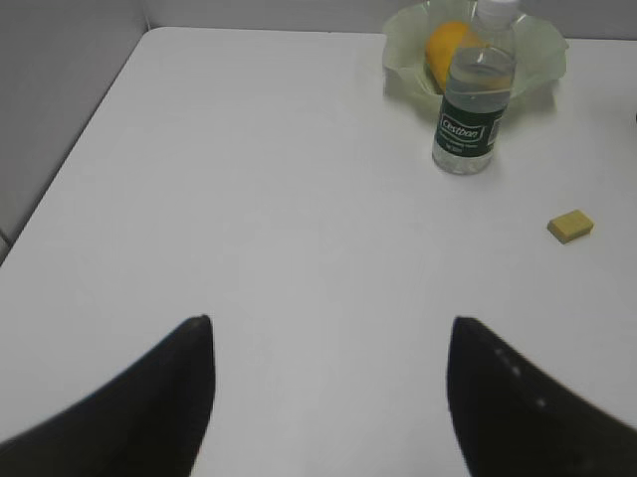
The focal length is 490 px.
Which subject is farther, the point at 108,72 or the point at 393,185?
the point at 108,72

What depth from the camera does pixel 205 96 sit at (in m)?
0.589

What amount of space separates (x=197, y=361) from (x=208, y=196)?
1.265 ft

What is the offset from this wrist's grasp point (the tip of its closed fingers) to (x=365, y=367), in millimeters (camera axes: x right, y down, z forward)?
(32, 76, 239)

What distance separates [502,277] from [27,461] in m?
0.397

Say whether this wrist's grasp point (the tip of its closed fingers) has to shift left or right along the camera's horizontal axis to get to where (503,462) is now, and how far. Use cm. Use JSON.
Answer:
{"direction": "right", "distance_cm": 3.1}

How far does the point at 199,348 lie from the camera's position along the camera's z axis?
10.6 cm

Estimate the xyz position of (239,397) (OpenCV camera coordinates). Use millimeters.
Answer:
(-56, 125, 347)

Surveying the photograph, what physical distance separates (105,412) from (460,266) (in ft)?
1.231

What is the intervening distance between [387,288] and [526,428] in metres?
0.328

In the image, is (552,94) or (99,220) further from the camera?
(552,94)

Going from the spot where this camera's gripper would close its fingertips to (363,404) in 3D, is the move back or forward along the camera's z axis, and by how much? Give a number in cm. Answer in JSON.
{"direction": "forward", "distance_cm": 22.1}

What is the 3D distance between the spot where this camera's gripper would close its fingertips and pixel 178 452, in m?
0.041

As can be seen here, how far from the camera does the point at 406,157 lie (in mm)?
512

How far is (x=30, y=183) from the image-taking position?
0.470 metres

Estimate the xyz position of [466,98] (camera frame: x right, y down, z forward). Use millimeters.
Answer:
(131, -108, 435)

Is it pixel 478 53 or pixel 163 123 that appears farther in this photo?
pixel 163 123

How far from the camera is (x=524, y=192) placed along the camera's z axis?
47.7cm

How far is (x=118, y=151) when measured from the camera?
0.524 m

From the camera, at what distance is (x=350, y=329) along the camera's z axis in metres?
0.380

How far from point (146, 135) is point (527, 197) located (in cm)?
40.2

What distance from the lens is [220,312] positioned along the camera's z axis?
392 millimetres

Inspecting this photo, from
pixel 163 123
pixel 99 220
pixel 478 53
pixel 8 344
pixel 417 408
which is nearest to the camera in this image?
pixel 417 408

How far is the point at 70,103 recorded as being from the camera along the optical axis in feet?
1.728

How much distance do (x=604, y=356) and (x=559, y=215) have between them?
0.141m

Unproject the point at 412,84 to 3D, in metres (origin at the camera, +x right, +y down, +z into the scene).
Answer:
(0.105, -0.152, 0.550)

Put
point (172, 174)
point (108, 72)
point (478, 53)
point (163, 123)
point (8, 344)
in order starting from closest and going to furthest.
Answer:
point (8, 344)
point (478, 53)
point (172, 174)
point (163, 123)
point (108, 72)
